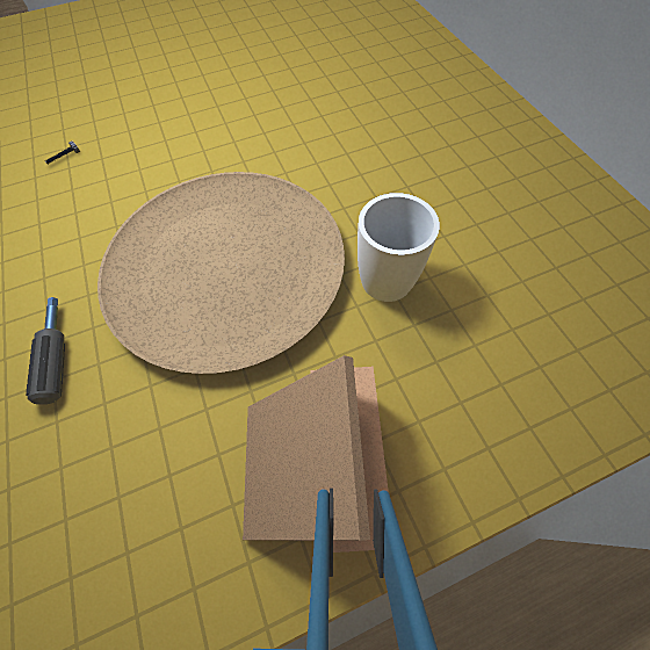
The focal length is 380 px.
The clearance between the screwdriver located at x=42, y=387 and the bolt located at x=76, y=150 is 8.7 inches.
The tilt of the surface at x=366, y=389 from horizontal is 0 deg.
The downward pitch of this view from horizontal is 63 deg.
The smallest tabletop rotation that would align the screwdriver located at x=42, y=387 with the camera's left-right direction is 76 deg.
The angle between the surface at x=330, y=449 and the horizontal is 52 deg.
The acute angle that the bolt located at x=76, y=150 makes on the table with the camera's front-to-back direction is 48 deg.
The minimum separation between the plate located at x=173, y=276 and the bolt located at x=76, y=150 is 6.4 inches.
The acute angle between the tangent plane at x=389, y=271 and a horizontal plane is 88 deg.
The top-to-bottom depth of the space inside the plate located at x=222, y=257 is 0.7 inches.
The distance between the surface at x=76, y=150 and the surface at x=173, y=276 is 10.1 inches.
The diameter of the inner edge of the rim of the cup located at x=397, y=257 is 2.3 inches.
